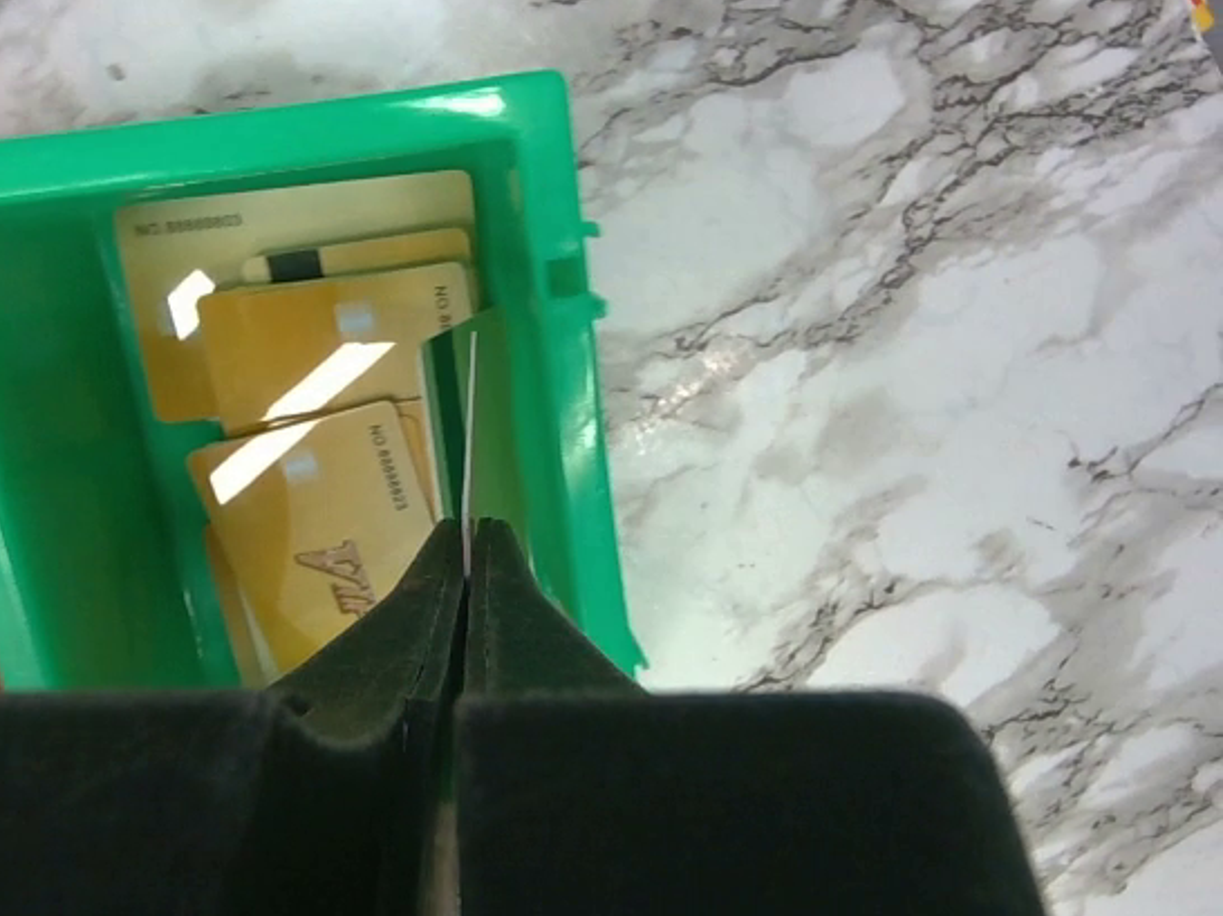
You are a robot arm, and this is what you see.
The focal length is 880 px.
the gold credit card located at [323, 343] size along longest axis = 6.4 centimeters
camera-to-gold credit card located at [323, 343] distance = 21.1 centimeters
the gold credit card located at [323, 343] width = 3.0 centimeters
